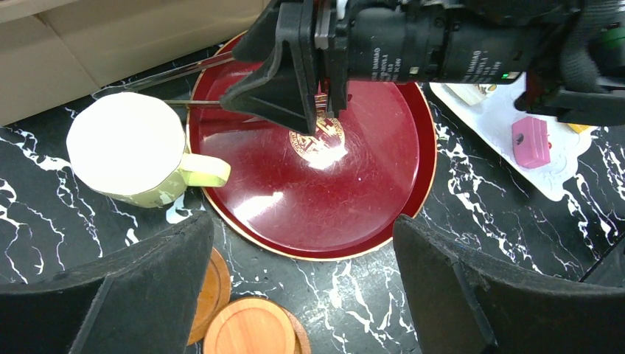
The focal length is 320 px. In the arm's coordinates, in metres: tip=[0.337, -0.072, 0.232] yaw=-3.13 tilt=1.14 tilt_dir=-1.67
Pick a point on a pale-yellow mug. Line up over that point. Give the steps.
Pale-yellow mug: pixel (133, 161)
Spot straight below the gripper: (260, 242)
Error right in the image ≈ -0.106 m
Error up in the image ≈ 0.052 m
Image right, in the arm's axes = (cos(yaw), sin(yaw)) = (cos(-3.13), sin(-3.13)) = (-1.000, -0.012)
Image up, in the arm's axes = (-sin(yaw), cos(yaw)) = (0.012, -1.000)
Move = error right · image right + error up · image up = -0.106 · (-1.000, -0.012) + 0.052 · (0.012, -1.000) = (0.107, -0.051) m
Target = tip + move = (0.337, -0.072) + (0.107, -0.051) = (0.444, -0.123) m
Distance to move = √(0.107² + (-0.051)²) = 0.119 m
Lined up before moving (within 0.02 m)? 0.119 ≥ 0.02, so no
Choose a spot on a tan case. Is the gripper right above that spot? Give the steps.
Tan case: pixel (77, 44)
Spot straight below the gripper: (260, 242)
Error right in the image ≈ -0.172 m
Error up in the image ≈ 0.162 m
Image right, in the arm's axes = (cos(yaw), sin(yaw)) = (cos(-3.13), sin(-3.13)) = (-1.000, -0.012)
Image up, in the arm's axes = (-sin(yaw), cos(yaw)) = (0.012, -1.000)
Move = error right · image right + error up · image up = -0.172 · (-1.000, -0.012) + 0.162 · (0.012, -1.000) = (0.174, -0.160) m
Target = tip + move = (0.337, -0.072) + (0.174, -0.160) = (0.511, -0.232) m
Distance to move = √(0.174² + (-0.160)²) = 0.236 m
Lined up (within 0.02 m)? 0.236 ≥ 0.02, so no
